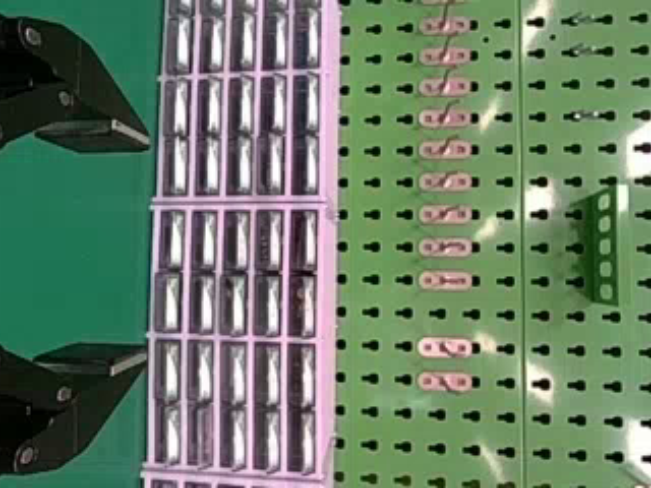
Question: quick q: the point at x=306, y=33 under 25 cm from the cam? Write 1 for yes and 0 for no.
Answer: 0

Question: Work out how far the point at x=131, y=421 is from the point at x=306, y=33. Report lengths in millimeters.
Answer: The 3D distance between the point at x=131, y=421 and the point at x=306, y=33 comes to 527 mm.

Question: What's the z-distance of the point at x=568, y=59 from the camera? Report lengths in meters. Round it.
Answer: Looking through the camera, the point at x=568, y=59 is about 0.65 m away.

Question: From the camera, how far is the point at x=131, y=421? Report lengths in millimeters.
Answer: The point at x=131, y=421 lies at roughly 529 mm from the camera.

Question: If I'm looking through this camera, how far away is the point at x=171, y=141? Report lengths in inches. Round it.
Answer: Seen from the camera, the point at x=171, y=141 lies at a depth of 22 in.

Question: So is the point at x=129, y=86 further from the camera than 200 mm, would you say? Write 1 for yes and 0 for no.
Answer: 1

